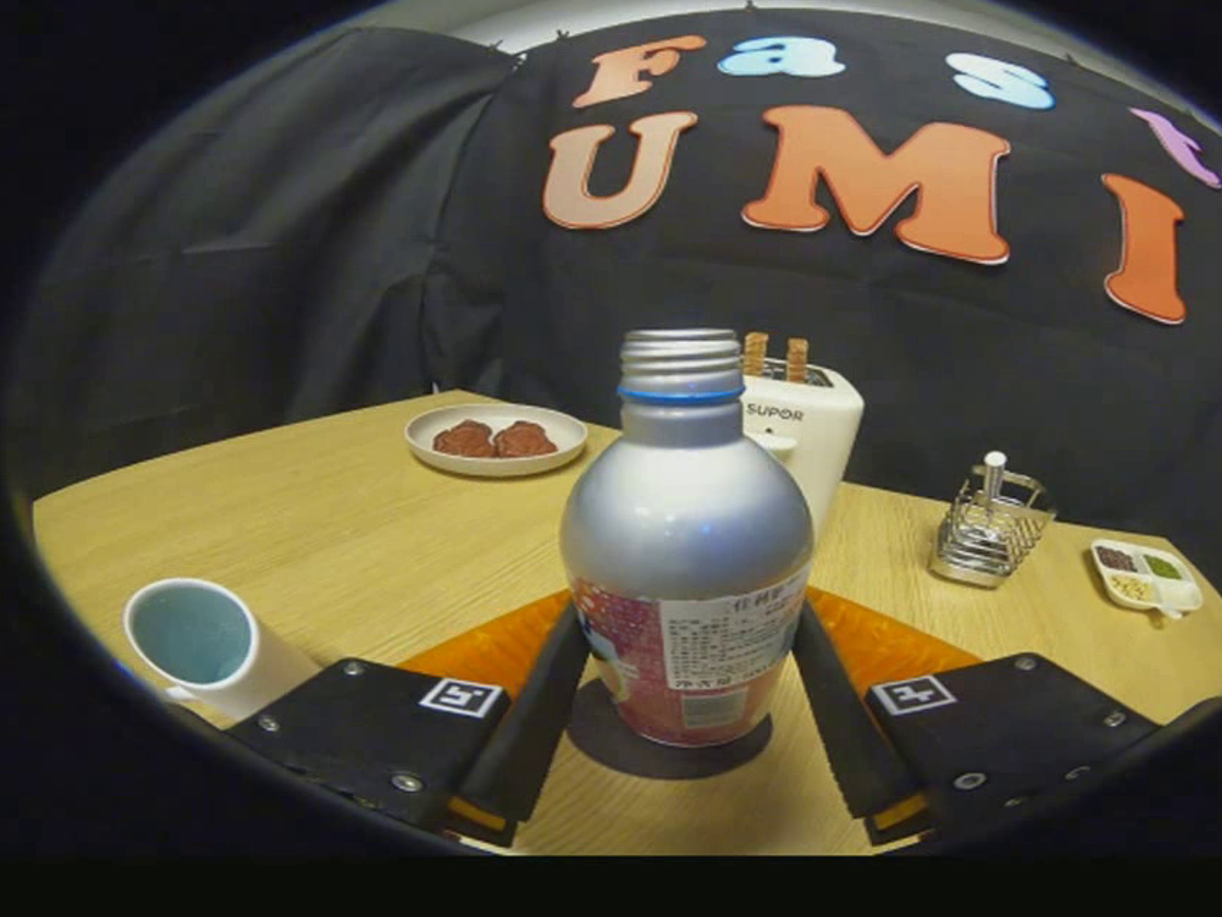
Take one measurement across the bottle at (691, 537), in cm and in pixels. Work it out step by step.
Actual size ≈ 6.1 cm
Edge pixels: (566, 508), (810, 566)
Size in the image = √((810 − 566)² + (566 − 508)²) = 251 px
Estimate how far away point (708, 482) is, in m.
0.101
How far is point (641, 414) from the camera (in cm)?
10.4
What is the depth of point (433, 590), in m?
0.254
